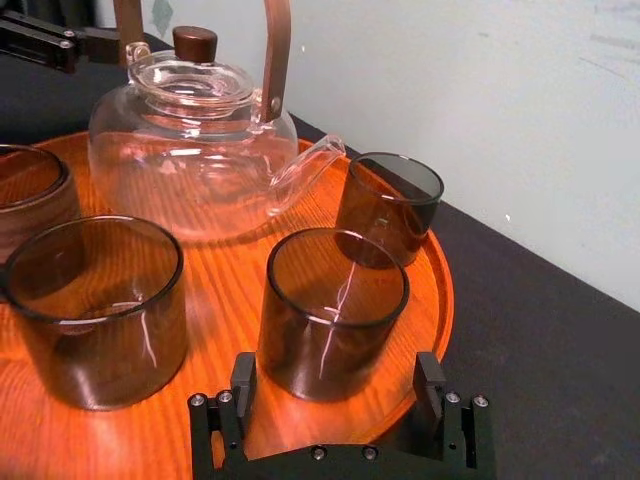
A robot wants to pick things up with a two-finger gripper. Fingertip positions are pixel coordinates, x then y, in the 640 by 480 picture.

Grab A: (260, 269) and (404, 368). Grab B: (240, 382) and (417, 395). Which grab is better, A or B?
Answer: A

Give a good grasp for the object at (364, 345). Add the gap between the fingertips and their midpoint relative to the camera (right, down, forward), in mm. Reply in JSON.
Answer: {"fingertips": [[243, 290], [413, 338]], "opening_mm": 88, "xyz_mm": [3, 34, 197]}

